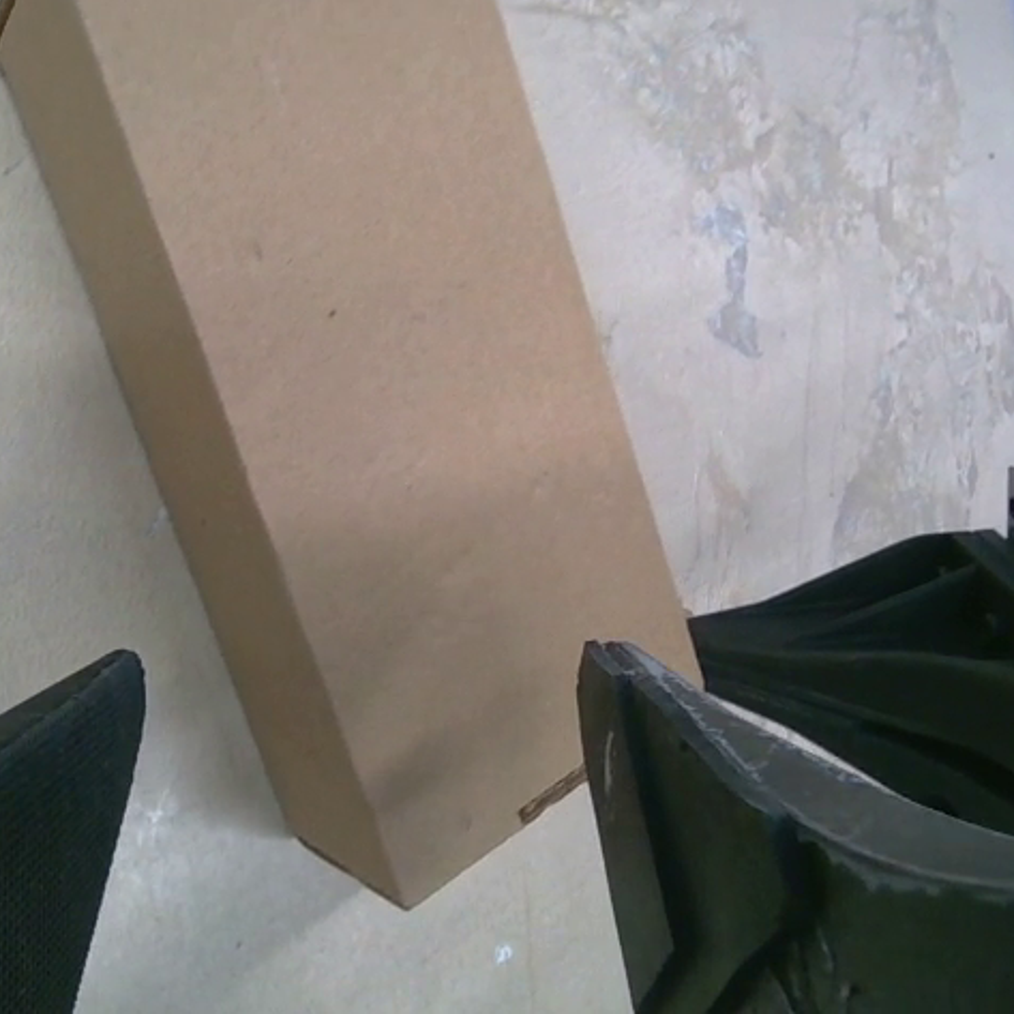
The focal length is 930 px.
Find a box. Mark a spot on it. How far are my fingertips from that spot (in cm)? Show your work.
Where the fingertips would meet: pixel (375, 657), depth ≈ 14.8 cm
Box: pixel (279, 129), depth ≈ 16.5 cm
Ahead = object depth - fingertip depth = 16.5 - 14.8 = 1.7 cm
Right of the fingertips ≈ -1.8 cm
Down from the fingertips ≈ -9.1 cm
Distance = √(ahead² + right² + down²) = √(1.7² + (-1.8)² + (-9.1)²) = 9.4 cm
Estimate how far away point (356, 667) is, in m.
0.169
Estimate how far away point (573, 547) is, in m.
0.204
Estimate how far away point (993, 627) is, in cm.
20.8
